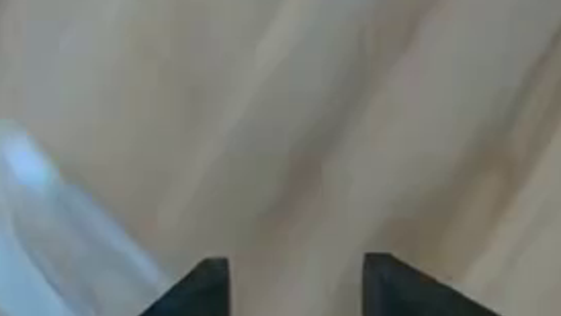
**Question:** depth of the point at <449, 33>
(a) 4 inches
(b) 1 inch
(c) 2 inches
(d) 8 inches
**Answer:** d

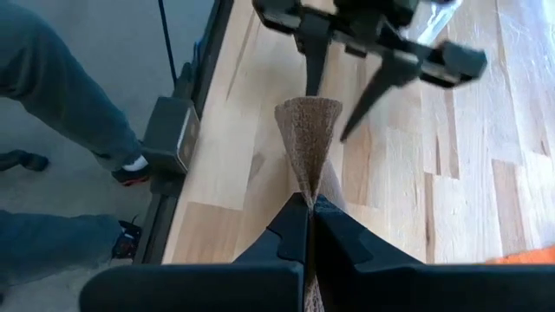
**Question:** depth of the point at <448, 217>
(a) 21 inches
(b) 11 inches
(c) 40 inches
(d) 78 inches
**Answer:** b

